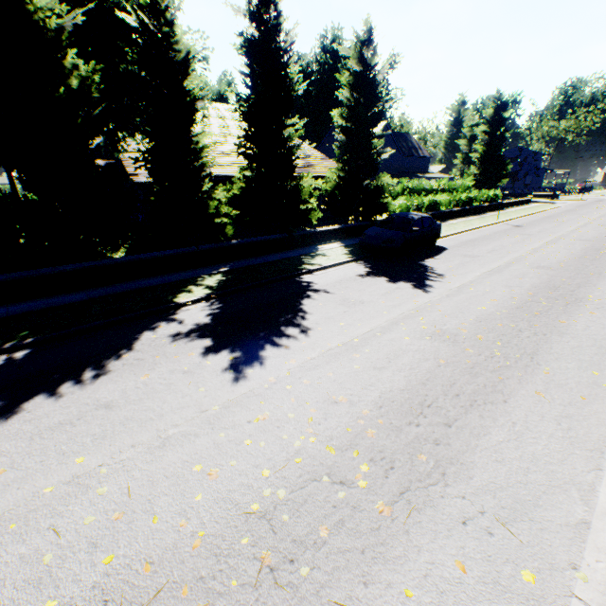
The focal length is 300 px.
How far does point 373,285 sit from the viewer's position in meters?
9.80

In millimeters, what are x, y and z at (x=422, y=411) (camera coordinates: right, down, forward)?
(1762, 1595, 4457)

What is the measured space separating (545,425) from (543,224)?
23728 mm

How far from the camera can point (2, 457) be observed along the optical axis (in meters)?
3.79

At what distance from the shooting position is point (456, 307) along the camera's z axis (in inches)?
317

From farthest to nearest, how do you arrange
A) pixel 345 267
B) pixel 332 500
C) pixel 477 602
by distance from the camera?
pixel 345 267 > pixel 332 500 > pixel 477 602

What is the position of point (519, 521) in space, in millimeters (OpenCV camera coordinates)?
(2160, 2179, 3025)

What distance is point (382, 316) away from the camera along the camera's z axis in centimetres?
755

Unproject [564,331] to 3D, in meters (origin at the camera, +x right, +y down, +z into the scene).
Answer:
(5.80, 0.64, 6.71)

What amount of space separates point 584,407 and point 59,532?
6.79 meters

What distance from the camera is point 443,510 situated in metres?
3.12

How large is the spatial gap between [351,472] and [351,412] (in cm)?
100

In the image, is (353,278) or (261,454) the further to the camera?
(353,278)

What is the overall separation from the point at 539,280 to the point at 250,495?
11.1 metres

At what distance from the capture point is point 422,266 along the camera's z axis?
1185 centimetres

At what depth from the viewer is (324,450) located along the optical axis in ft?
12.6

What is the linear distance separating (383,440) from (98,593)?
10.4 feet

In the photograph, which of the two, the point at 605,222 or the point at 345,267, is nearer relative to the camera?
the point at 345,267

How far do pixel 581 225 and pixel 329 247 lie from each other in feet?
63.8

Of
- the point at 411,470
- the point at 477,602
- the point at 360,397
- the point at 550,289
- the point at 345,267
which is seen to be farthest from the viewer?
the point at 345,267

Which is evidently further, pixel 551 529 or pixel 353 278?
pixel 353 278

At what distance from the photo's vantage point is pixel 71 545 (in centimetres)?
286

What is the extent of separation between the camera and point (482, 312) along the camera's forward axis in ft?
25.2
